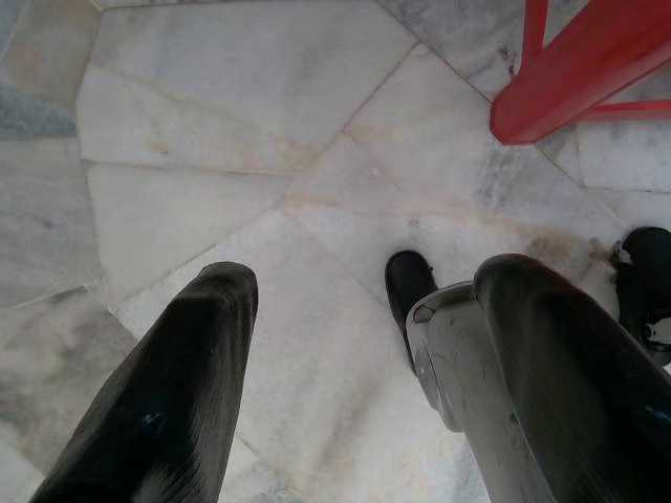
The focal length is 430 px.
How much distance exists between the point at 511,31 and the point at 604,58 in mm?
289

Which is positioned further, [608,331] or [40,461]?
[40,461]

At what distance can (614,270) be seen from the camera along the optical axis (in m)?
0.610

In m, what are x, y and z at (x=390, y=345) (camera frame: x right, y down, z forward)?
(0.078, 0.140, 0.633)

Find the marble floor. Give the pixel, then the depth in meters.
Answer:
(242, 136), 0.638 meters

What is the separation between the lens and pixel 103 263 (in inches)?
26.56

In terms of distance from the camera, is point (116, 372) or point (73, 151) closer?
point (116, 372)

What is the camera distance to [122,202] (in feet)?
2.178

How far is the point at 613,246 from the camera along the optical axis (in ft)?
1.991

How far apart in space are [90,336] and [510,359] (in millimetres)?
752

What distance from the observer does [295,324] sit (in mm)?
648

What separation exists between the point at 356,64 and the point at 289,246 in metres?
0.285

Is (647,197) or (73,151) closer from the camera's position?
(647,197)

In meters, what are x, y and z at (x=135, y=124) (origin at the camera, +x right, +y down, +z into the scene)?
(-0.311, -0.196, 0.654)

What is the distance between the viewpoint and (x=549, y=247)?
615mm

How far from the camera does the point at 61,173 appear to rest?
673 millimetres

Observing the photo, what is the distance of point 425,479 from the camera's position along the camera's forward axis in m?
0.638

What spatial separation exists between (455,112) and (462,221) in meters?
0.158
